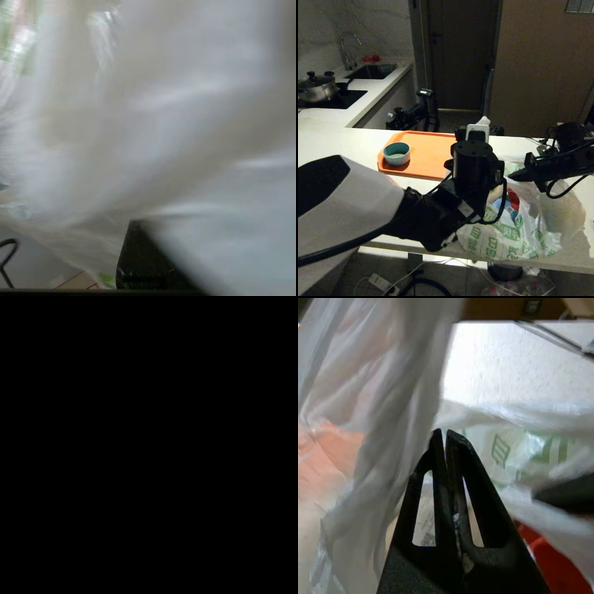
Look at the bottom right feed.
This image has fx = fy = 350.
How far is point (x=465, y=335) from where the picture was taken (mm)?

610

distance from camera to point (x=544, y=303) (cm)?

171.5

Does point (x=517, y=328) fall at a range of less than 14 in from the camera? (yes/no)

No

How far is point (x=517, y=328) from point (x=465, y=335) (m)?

0.102

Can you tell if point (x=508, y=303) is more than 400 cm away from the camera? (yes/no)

No

